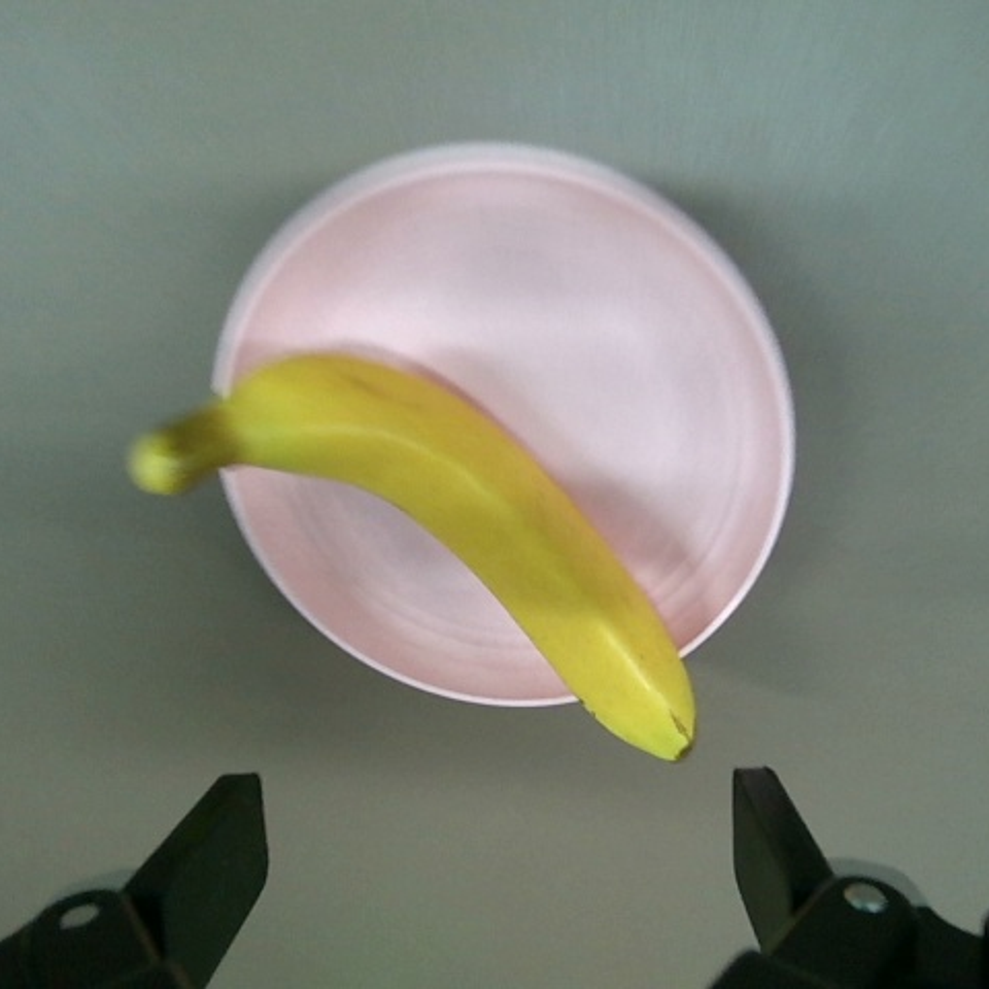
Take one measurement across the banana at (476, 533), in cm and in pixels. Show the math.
Real size ≈ 16.2 cm
Edge pixels: (218, 398), (667, 633)
Apparent size = sqrt((667 - 218)^2 + (633 - 398)^2) = 507 px
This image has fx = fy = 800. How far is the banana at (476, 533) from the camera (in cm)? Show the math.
Depth = focal length * real size / apparent size = 800 * 16.2 / 507 = 25.6 cm
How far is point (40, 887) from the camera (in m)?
0.413
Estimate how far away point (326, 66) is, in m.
0.254
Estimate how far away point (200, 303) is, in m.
0.288
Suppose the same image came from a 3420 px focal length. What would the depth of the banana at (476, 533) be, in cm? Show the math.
Depth = focal length * real size / apparent size = 3420 * 16.2 / 507 = 109.3 cm
